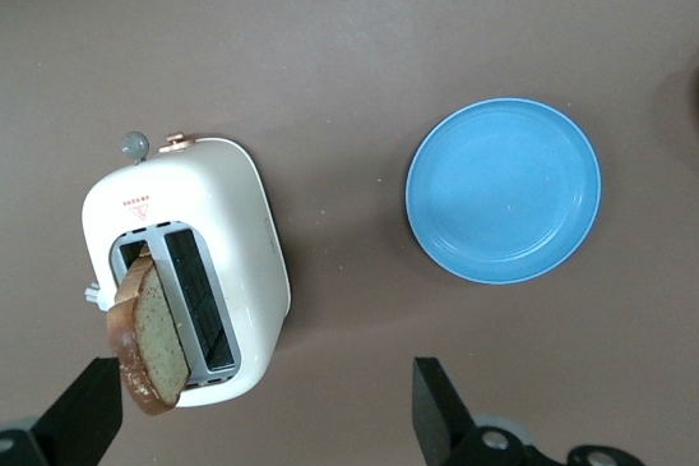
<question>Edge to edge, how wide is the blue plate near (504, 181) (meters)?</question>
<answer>Approximately 0.20 m.</answer>
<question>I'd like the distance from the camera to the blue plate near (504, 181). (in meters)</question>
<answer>Approximately 0.53 m.</answer>
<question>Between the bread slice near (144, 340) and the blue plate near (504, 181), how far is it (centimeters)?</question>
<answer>Approximately 39 cm.</answer>
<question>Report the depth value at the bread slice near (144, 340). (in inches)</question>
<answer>Approximately 14 in.</answer>
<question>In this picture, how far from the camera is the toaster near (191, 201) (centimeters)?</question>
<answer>Approximately 40 cm.</answer>
